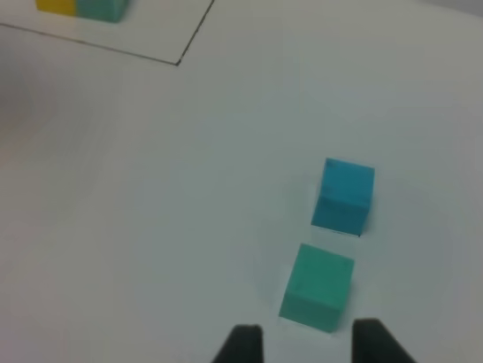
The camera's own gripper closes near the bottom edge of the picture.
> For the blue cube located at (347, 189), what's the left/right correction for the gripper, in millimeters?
47 mm right
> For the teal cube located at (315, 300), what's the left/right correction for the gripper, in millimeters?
19 mm right
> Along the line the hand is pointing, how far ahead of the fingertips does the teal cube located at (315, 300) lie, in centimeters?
21 cm
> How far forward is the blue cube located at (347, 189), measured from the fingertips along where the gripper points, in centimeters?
29 cm
